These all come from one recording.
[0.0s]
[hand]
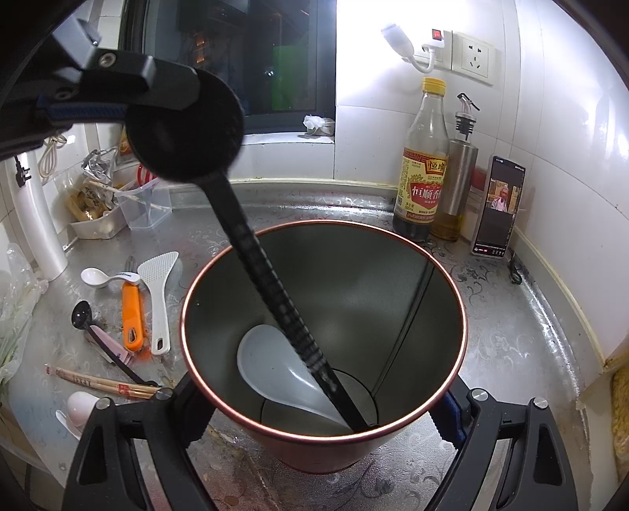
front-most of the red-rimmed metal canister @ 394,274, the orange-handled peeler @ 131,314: The red-rimmed metal canister
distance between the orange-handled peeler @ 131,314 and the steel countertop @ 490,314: 42.9 centimeters
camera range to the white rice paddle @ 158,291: 25.0 centimeters
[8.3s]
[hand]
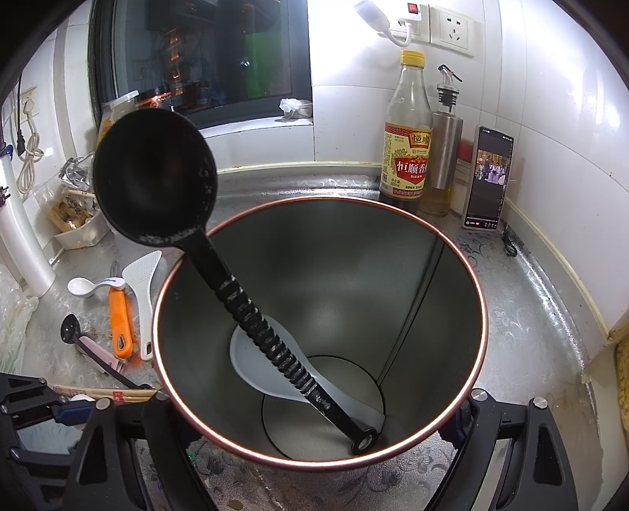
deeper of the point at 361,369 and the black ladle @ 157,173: The point at 361,369
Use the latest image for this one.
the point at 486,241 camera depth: 30.2 centimeters
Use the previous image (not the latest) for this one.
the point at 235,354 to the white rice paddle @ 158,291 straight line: 21.3 centimeters
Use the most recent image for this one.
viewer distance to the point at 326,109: 32.1 centimeters
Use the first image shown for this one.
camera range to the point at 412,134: 26.3 centimeters
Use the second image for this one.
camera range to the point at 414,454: 12.9 centimeters
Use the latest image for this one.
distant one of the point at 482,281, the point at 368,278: The point at 482,281
